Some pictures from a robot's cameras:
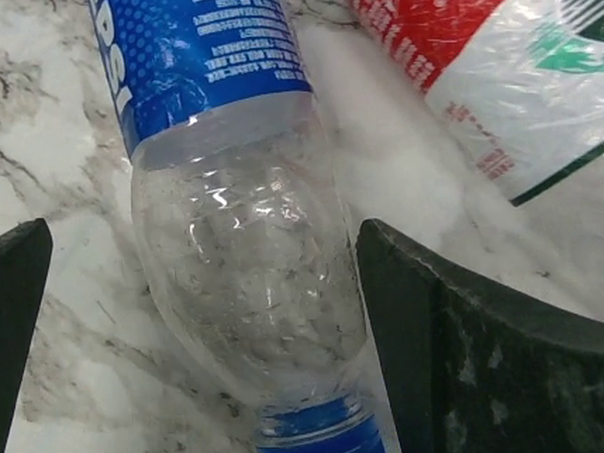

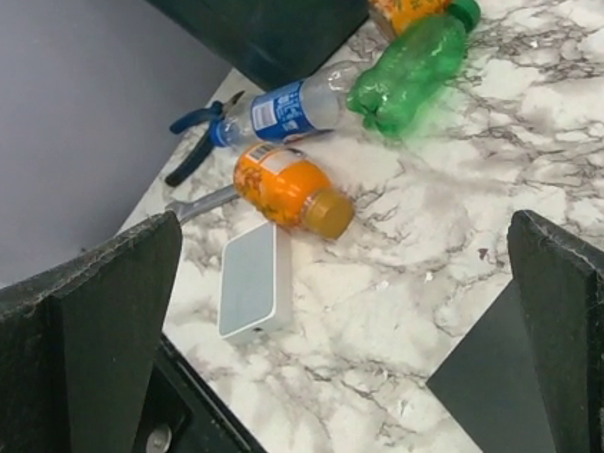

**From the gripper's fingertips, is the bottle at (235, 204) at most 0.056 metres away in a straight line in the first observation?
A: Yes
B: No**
A

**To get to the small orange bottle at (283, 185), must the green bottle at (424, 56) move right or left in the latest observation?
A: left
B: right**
A

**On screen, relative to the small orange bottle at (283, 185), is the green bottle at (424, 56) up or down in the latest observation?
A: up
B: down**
A

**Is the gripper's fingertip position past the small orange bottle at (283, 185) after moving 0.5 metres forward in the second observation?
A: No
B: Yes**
B

